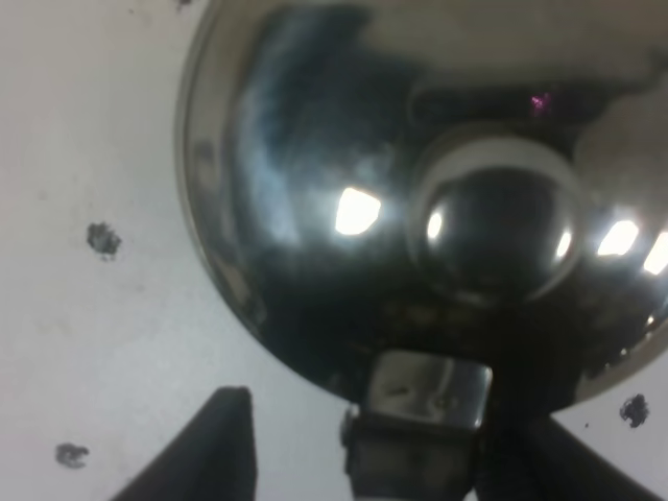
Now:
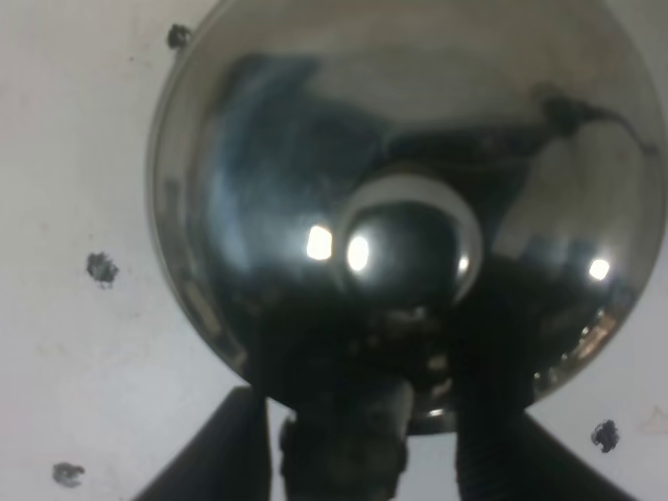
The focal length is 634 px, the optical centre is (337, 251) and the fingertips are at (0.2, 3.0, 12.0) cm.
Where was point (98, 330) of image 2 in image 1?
[101, 305]
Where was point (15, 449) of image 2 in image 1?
[15, 429]
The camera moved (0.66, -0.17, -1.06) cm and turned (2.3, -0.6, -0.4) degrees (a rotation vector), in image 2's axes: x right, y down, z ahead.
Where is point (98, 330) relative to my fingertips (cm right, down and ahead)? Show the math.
In image 1: (101, 305)
Lens distortion: small
With the camera's turn undone = (101, 305) rotated by (-2.3, 0.6, 0.4) degrees = (107, 329)
Parallax in x = 107 - 98 = 9 px, too small to triangulate
Estimated depth ~ 19.6 cm
Right of the camera = (x - centre x) * depth / focal length = (98 - 337) * 19.6 / 634 = -7.4 cm
Down from the camera = (y - centre y) * depth / focal length = (330 - 251) * 19.6 / 634 = 2.4 cm
From the fingertips = (right, down, depth) - fingertips = (-7.4, 2.4, 19.6) - (0.2, 3.0, 12.0) = (-7.6, -0.6, 7.6) cm
Between the fingers? no
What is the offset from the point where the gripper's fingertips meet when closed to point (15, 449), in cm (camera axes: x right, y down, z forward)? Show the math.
In image 1: (15, 429)
Lens distortion: small
With the camera's turn undone = (15, 429) rotated by (-2.3, 0.6, 0.4) degrees = (18, 454)
Parallax in y = 454 - 449 = 5 px, too small to triangulate
Estimated depth ~ 20.8 cm
Right of the camera ~ -10.4 cm
Down from the camera ~ 6.4 cm
From the fingertips = (right, down, depth) - fingertips = (-10.4, 6.4, 20.8) - (0.2, 3.0, 12.0) = (-10.6, 3.4, 8.8) cm
Between the fingers? no
